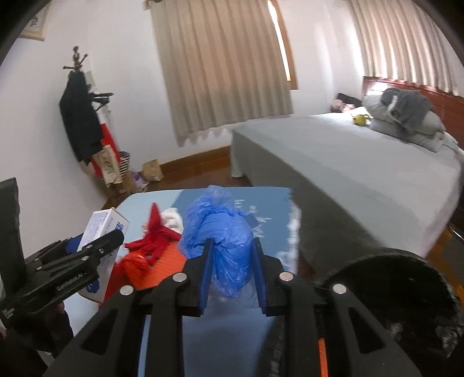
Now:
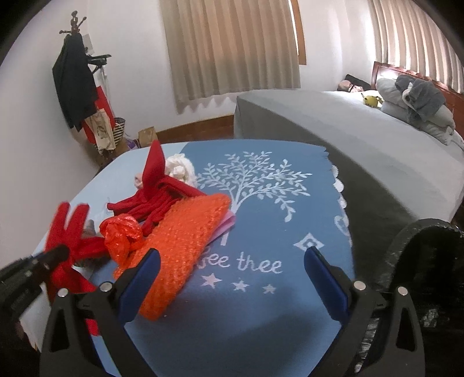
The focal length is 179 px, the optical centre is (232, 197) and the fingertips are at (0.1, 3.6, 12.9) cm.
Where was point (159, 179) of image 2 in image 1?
[159, 228]
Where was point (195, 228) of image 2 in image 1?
[181, 263]
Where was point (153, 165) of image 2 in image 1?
[153, 220]
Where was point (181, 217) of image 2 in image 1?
[174, 254]
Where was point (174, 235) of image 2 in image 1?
[169, 267]
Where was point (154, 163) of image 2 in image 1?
[154, 218]
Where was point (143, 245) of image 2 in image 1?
[149, 272]
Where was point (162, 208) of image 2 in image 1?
[161, 248]
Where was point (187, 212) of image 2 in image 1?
[177, 252]
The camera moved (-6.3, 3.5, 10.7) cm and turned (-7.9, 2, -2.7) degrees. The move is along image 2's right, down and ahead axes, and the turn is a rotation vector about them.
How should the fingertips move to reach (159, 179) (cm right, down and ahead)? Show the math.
Match in image 1: (159, 228)
Lens distortion: too large to triangulate
Estimated depth ≈ 23.2 cm
Right of the camera ≈ -10.0 cm
Down from the camera ≈ -2.6 cm
From the fingertips = (right, down, depth) − fingertips = (-10.0, -2.6, 23.2) − (0.1, 3.6, 12.9) = (-10.1, -6.2, 10.3) cm
Between the fingers? no
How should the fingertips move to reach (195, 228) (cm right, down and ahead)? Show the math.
Match in image 1: (181, 263)
Lens distortion: too large to triangulate
Estimated depth ≈ 17.1 cm
Right of the camera = (x − centre x) × depth / focal length = (195 − 232) × 17.1 / 179 = -3.5 cm
Down from the camera = (y − centre y) × depth / focal length = (228 − 197) × 17.1 / 179 = 3.0 cm
From the fingertips = (right, down, depth) − fingertips = (-3.5, 3.0, 17.1) − (0.1, 3.6, 12.9) = (-3.6, -0.6, 4.2) cm
Between the fingers? no
